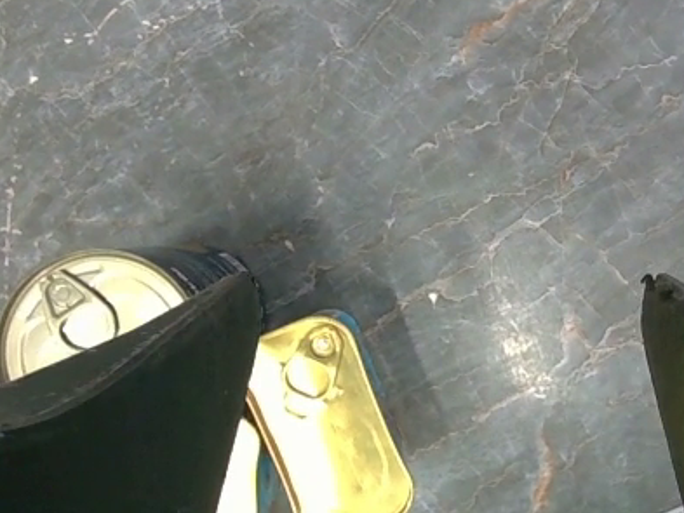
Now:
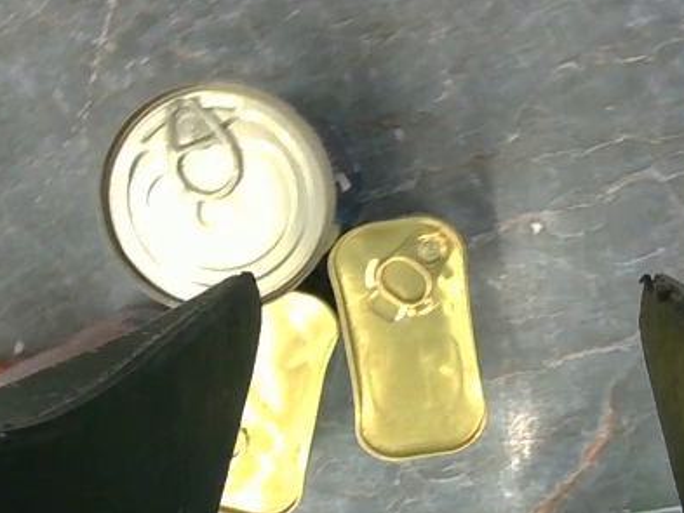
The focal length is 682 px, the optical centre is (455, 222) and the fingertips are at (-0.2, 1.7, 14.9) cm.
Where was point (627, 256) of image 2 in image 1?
[523, 302]
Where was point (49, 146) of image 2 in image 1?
out of view
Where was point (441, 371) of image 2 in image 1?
[362, 452]
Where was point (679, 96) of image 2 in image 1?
[531, 148]
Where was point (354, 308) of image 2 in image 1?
[269, 413]
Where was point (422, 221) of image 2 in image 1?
[311, 321]
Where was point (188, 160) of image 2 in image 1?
[68, 325]
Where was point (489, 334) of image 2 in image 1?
[416, 405]
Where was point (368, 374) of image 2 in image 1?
[296, 471]
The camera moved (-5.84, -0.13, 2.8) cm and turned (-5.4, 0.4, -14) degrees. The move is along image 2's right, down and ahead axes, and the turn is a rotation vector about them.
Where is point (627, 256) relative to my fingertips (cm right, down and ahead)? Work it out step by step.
In image 1: (523, 302)
Lens distortion: small
Without the rotation = (523, 302) rotated by (5.4, -0.4, 14) degrees = (504, 251)
Disparity in x = 504 - 627 = -123 px
Pixels from centre = 504 - 455 = 49 px
Depth = (focal length * move right - pixels from centre * move ahead) / disparity = (682 * (-5.84) - 49 * 2.8) / (-123) = (-3982.88 - 137.2) / (-123) = -4120.08 / (-123) = 33.5 cm
Right of the camera = (x - centre x) * depth / focal length = (627 - 455) * 33.5 / 682 = 8.4 cm
Down from the camera = (y - centre y) * depth / focal length = (256 - 222) * 33.5 / 682 = 1.7 cm
From the fingertips = (right, down, depth) - fingertips = (8.4, 1.7, 33.5) - (-0.2, 1.7, 14.9) = (8.6, 0.0, 18.6) cm
Between the fingers? no
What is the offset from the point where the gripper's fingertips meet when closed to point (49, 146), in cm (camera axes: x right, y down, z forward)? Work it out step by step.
In image 1: out of view, so can't triangulate
Estimated depth ≈ 31.2 cm
Right of the camera ≈ -18.8 cm
Down from the camera ≈ -3.5 cm
From the fingertips = (right, down, depth) - fingertips = (-18.8, -3.5, 31.2) - (-0.2, 1.7, 14.9) = (-18.6, -5.2, 16.3) cm
Between the fingers? no
